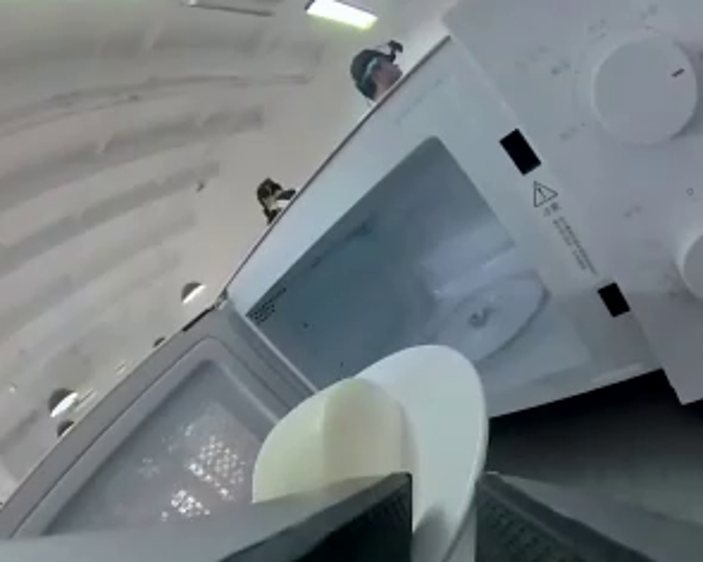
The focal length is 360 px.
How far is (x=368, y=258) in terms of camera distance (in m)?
0.541

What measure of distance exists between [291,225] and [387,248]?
29.8cm

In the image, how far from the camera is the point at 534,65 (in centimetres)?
11.4

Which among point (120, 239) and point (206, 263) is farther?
point (206, 263)

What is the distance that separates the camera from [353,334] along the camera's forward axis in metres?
0.467

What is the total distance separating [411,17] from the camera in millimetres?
3776

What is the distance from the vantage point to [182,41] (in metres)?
2.951

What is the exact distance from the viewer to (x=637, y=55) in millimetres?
84

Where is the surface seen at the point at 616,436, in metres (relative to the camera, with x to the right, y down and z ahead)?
(0.168, 0.104, 0.180)

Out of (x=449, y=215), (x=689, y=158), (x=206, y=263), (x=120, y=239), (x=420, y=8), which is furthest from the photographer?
(x=206, y=263)

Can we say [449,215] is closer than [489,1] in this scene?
No

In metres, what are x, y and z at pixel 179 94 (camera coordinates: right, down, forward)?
(-1.820, -1.885, 3.487)

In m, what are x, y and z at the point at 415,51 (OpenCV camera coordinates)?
(0.661, -2.815, 3.953)

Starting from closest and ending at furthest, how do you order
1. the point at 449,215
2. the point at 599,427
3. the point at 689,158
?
1. the point at 689,158
2. the point at 599,427
3. the point at 449,215

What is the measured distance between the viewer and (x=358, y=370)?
439mm

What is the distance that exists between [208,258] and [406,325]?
17.890 ft

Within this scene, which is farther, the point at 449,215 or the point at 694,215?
the point at 449,215

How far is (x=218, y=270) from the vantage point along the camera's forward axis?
5.487m

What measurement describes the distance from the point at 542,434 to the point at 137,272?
6.037m

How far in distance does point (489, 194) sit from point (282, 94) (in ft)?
17.934

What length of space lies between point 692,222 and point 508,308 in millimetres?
255

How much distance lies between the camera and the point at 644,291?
0.434 ft

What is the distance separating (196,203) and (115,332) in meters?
2.216
